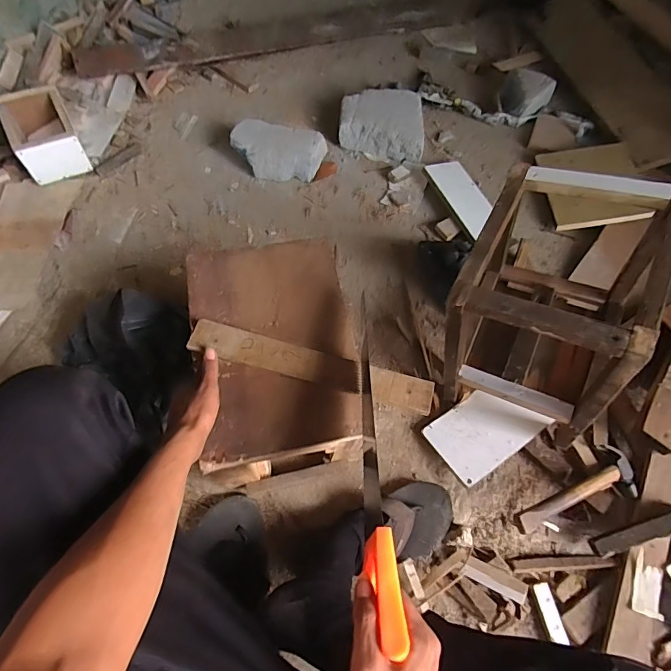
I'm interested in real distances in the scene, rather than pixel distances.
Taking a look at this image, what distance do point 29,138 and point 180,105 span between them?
0.36m

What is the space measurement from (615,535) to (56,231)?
3.930ft

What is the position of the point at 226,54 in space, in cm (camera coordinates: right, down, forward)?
(-29.4, -76.1, 114.8)

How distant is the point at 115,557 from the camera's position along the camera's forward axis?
0.33 metres

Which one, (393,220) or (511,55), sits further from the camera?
(511,55)

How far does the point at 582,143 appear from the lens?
1.05 m

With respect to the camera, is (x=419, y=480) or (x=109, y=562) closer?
(x=109, y=562)

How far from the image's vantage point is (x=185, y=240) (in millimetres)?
936

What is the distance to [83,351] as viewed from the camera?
0.74m

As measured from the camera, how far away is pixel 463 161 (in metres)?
1.05

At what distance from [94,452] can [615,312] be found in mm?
744

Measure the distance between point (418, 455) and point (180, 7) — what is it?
57.76 inches

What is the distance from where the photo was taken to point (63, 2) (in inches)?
47.36

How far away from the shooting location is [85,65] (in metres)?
1.10

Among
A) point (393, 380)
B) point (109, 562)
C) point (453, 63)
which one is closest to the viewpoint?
point (109, 562)

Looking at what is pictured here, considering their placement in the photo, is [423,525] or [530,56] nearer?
[423,525]

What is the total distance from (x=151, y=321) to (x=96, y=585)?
0.43 m

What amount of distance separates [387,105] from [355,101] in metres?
0.08

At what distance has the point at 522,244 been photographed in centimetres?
90.2

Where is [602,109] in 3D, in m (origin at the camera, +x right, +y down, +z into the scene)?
(0.691, -0.587, 1.099)

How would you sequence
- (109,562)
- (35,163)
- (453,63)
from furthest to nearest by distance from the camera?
(453,63)
(35,163)
(109,562)

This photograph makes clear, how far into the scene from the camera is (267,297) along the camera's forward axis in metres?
0.62

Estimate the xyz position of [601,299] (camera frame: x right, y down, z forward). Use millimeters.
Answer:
(436, -59, 697)
